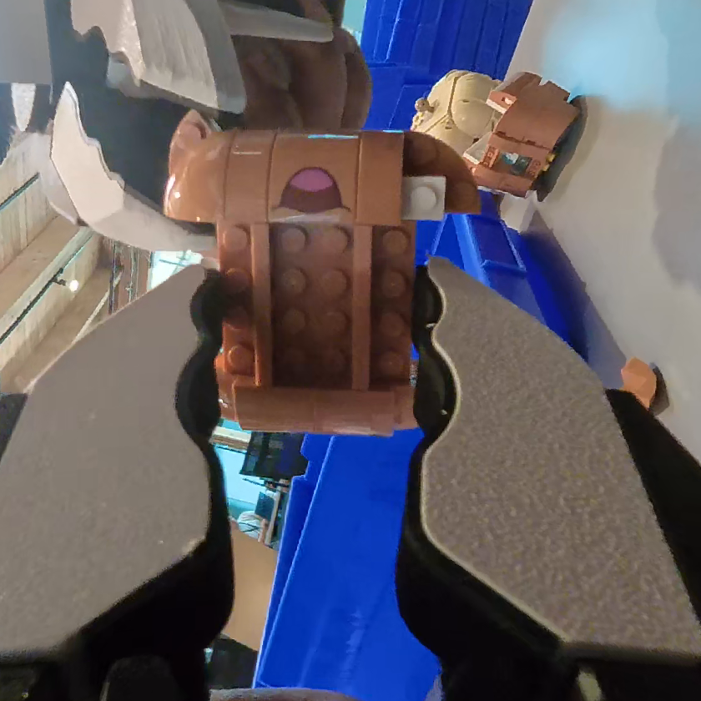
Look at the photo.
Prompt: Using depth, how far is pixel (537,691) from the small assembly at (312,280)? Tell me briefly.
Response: Around 8.0 cm.

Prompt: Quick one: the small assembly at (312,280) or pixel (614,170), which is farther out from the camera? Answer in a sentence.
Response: That's pixel (614,170).

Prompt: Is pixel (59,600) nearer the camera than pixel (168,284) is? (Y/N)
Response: Y.

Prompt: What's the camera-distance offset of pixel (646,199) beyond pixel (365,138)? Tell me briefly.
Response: Just about 16.6 cm.

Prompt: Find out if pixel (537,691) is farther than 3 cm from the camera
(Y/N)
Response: Y.

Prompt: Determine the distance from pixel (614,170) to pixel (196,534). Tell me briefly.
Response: Straight line: 31.2 cm.

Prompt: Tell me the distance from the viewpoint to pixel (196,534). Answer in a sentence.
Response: The depth is 7.3 cm.

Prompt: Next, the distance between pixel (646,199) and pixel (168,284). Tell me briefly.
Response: About 24.0 cm.

